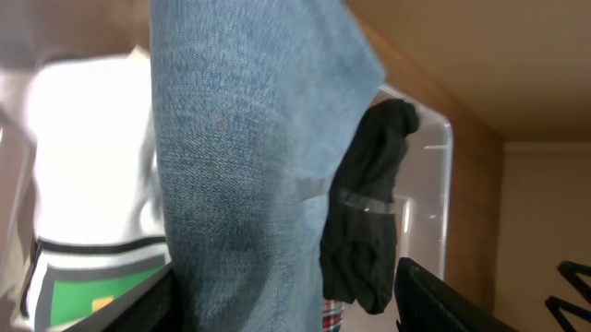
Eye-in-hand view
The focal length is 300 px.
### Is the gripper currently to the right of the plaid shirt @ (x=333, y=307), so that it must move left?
no

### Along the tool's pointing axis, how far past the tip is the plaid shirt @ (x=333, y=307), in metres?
About 0.130 metres, forward only.

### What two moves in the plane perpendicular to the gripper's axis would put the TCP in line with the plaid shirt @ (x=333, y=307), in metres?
Move 0.037 metres right and 0.178 metres down.

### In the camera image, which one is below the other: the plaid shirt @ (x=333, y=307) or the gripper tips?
In the camera image, the plaid shirt @ (x=333, y=307) is below the gripper tips.

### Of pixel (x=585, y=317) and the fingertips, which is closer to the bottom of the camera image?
Pixel (x=585, y=317) is closer to the bottom edge than the fingertips.

